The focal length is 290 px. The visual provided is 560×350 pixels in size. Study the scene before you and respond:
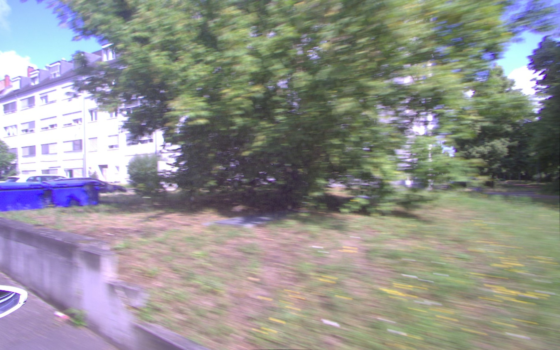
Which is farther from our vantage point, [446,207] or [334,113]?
[446,207]

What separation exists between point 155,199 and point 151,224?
4.59 m

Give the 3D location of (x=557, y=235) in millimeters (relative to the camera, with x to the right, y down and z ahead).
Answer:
(4548, 871, 4705)

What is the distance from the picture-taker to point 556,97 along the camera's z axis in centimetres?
1436

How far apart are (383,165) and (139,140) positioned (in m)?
6.13

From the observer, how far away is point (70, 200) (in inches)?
316

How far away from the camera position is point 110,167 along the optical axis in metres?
29.8

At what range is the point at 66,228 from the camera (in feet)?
13.3

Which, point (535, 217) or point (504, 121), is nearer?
point (504, 121)

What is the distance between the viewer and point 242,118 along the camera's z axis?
6.33 meters

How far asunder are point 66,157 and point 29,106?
11337 millimetres

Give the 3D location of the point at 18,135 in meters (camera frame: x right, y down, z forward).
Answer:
(-35.85, -5.93, 39.23)

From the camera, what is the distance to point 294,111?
3887 mm

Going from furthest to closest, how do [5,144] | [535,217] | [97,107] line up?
[5,144]
[535,217]
[97,107]

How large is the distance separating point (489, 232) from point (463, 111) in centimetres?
232

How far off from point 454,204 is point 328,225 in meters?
4.67

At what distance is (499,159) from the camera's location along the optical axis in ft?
98.0

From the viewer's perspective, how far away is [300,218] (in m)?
5.06

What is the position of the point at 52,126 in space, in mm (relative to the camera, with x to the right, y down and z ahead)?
(-30612, -6989, 38467)

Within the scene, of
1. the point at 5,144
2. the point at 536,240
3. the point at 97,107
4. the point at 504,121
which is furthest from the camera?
the point at 5,144

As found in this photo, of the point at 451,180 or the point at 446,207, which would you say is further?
the point at 446,207

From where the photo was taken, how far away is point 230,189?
6788mm

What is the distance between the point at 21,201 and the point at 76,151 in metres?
31.3
